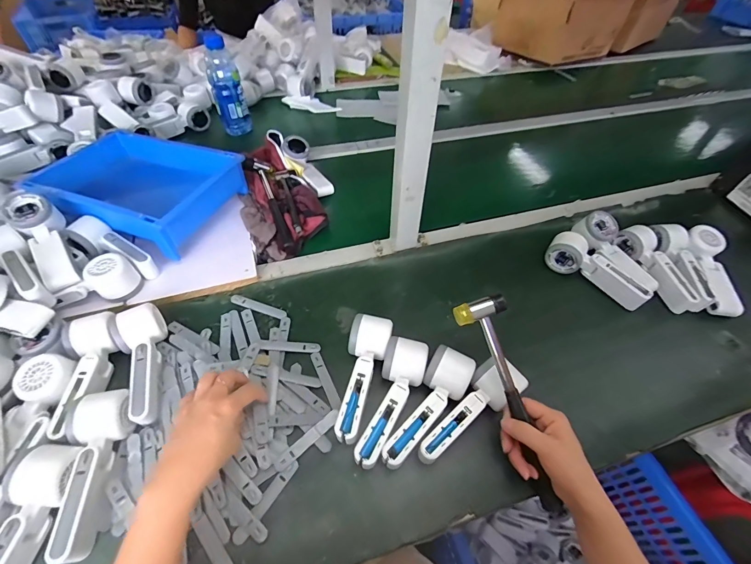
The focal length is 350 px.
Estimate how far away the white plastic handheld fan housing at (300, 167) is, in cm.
75.9
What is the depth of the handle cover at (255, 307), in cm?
55.5
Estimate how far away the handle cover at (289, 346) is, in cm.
50.8
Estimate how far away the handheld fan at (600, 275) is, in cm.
60.8
